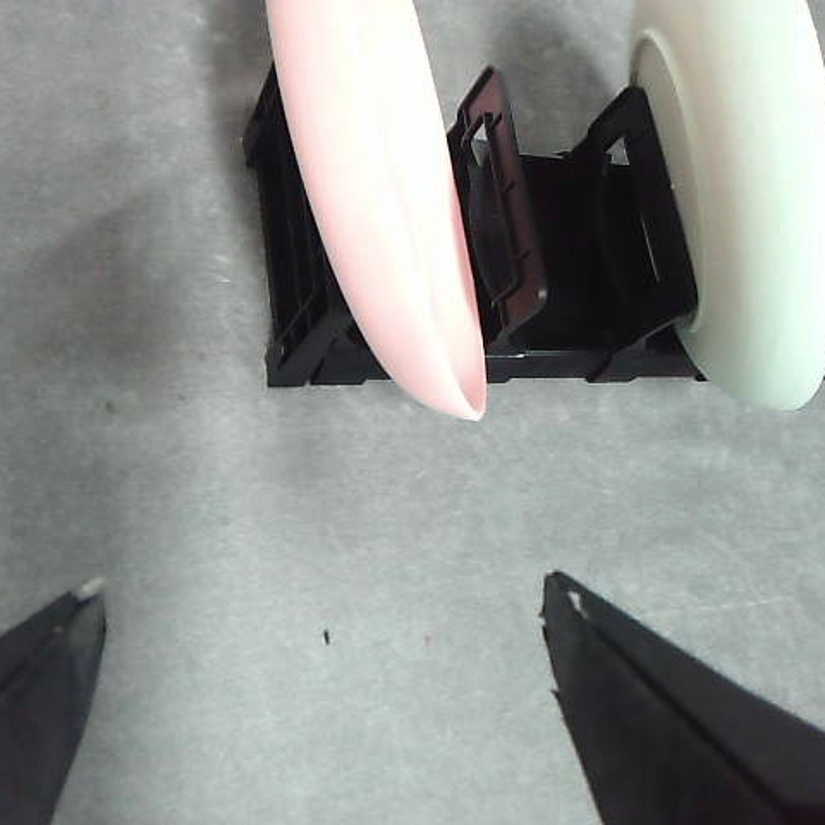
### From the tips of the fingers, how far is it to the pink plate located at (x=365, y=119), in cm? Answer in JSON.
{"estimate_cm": 12.4}

